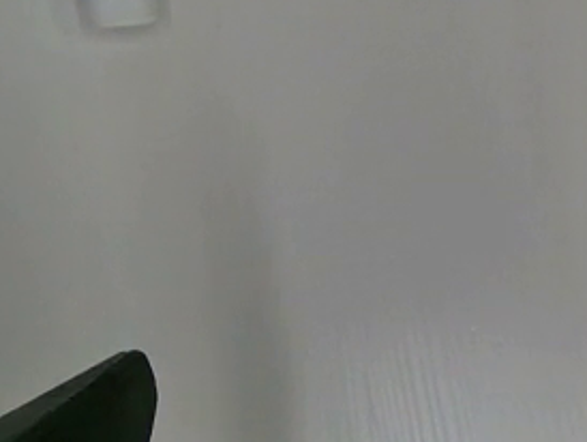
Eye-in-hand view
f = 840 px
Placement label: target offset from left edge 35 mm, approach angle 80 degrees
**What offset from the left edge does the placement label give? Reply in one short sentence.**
The label gives an offset of 35 mm from the left edge.

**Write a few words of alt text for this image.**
Plain grey surface with a dark tip at the corner

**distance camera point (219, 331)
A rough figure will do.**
Looking through the camera, point (219, 331) is about 355 mm away.

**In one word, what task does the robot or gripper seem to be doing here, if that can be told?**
Unclear

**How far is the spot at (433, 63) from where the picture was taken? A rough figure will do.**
The z-distance from the camera to the spot at (433, 63) is 383 mm.

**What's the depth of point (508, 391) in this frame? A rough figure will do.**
The distance from the camera to point (508, 391) is 358 mm.

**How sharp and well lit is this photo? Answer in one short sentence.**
The photo is blurry and rather dim, with little contrast.

